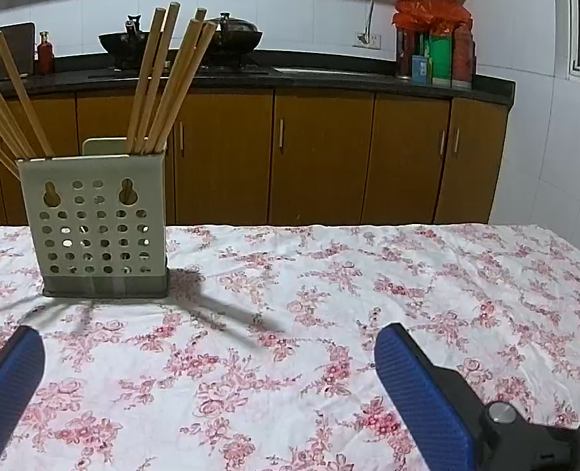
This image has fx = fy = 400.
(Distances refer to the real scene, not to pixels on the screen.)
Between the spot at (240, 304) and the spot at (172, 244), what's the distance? 14.6 cm
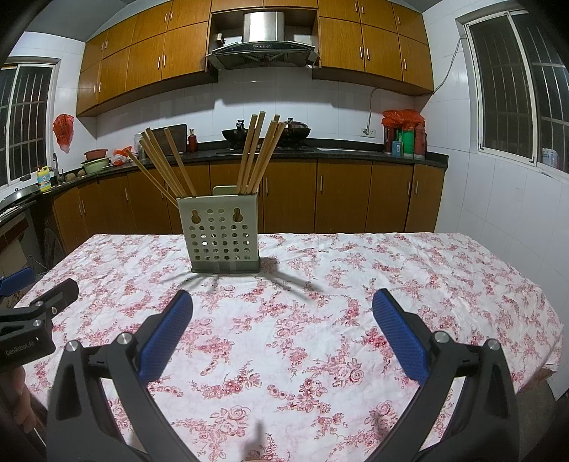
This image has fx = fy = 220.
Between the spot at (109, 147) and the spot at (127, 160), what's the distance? 44.8 cm
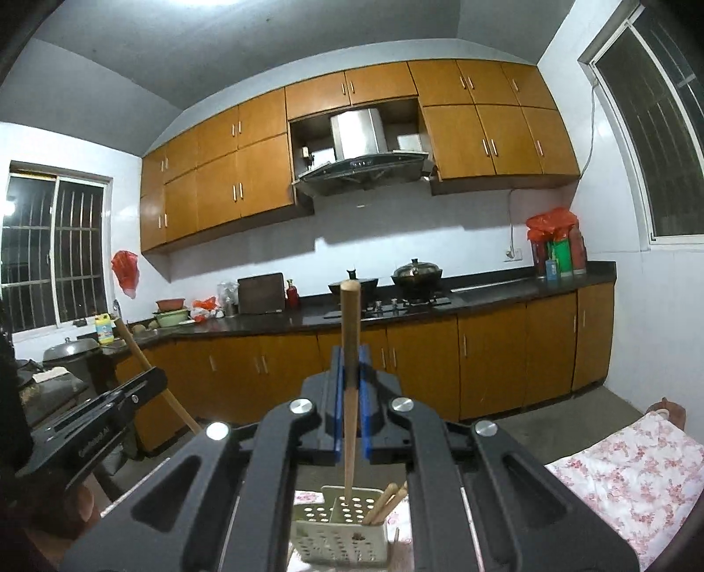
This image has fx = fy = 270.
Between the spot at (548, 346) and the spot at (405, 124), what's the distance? 185.4 cm
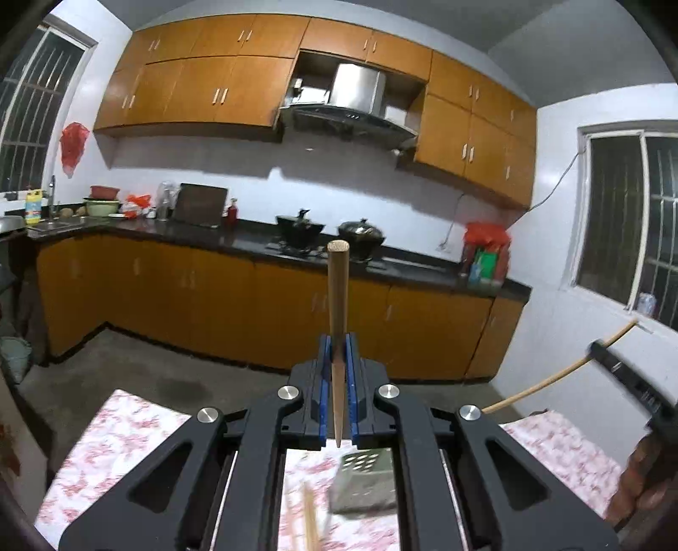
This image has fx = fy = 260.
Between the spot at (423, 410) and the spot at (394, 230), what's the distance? 199.4 cm
